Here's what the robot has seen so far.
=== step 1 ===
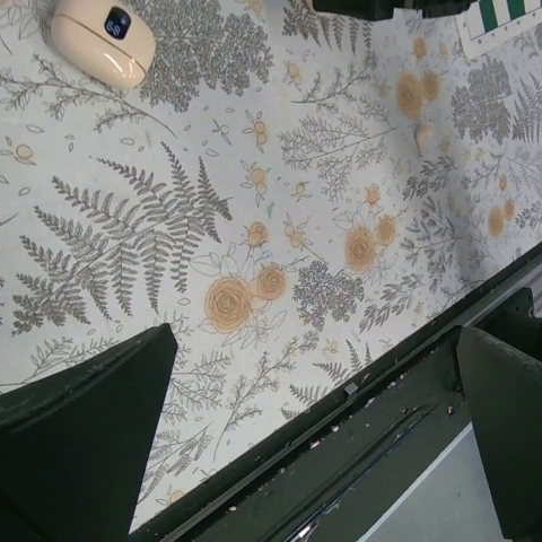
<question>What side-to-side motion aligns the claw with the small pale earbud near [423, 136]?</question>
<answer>From here, 11 centimeters to the right.</answer>
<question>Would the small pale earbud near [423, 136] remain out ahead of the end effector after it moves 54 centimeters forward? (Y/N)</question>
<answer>N</answer>
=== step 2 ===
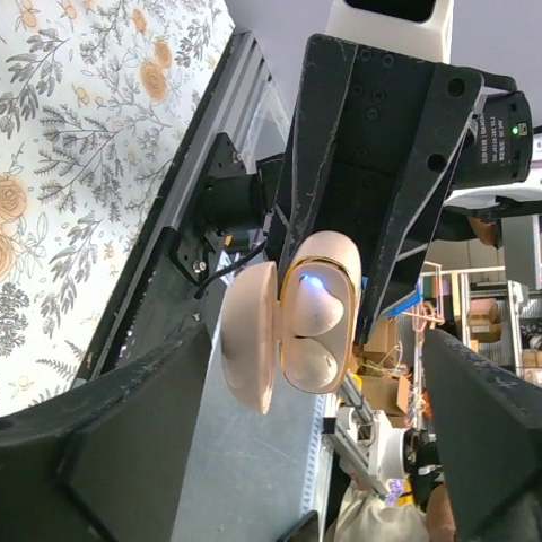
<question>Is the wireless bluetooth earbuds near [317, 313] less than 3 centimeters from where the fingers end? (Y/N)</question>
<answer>Y</answer>
